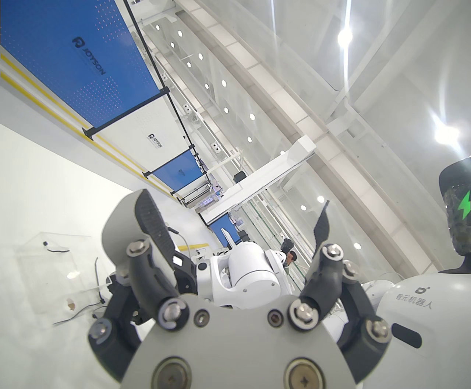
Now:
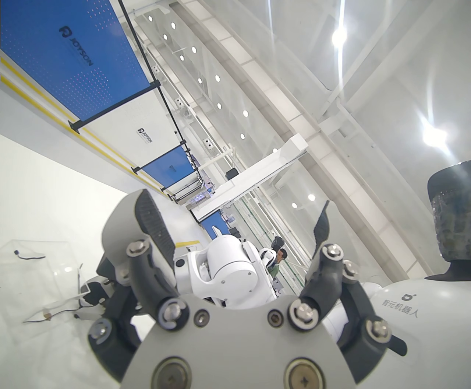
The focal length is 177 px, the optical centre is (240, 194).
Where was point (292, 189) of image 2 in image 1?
[300, 192]
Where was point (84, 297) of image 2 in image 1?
[107, 287]
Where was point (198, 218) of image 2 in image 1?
[207, 222]
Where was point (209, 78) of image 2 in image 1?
[215, 83]
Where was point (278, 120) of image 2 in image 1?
[285, 122]
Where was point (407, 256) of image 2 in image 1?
[421, 259]
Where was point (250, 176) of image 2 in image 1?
[257, 179]
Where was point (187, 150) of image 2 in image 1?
[195, 154]
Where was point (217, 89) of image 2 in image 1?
[223, 94]
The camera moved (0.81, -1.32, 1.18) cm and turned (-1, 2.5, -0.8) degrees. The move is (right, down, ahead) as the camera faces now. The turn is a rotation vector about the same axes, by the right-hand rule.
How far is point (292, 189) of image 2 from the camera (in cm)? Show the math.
In image 1: (300, 192)
Lens distortion: small
With the camera's turn undone = (300, 192) rotated by (1, -2.5, 0.8) degrees = (292, 190)
Shift in y = 190 − 189 = 1 px, too small to triangulate
Depth ≈ 629.6 cm
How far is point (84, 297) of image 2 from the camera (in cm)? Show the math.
In image 1: (107, 287)
Lens distortion: too large to triangulate
Depth ≈ 26.8 cm
